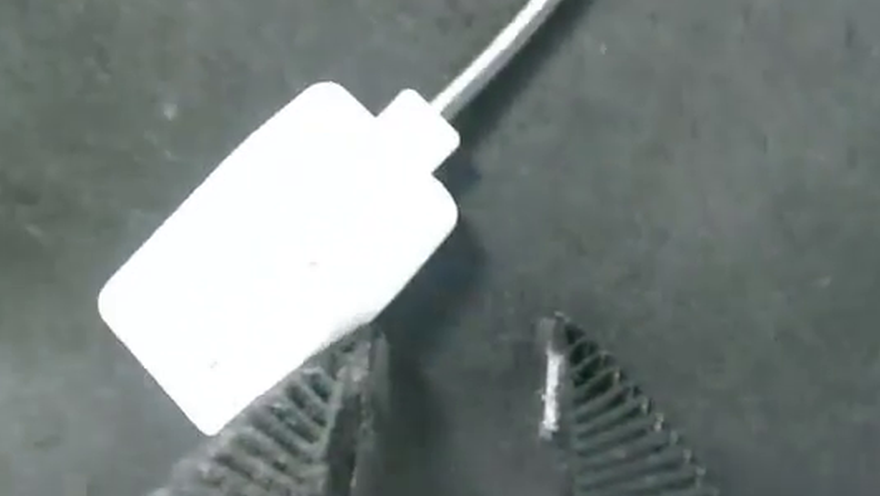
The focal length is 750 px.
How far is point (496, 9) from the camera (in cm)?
12.5
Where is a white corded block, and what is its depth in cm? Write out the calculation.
Position in the image: (323, 213)
Endpoints: (154, 377), (433, 110)
Apparent size = sqrt((433 - 154)**2 + (377 - 110)**2) = 386 px
Physical size ~ 6.1 cm
Distance = focal length * physical size / apparent size = 750 * 6.1 / 386 = 11.9 cm
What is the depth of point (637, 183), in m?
0.125
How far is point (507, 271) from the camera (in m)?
0.129
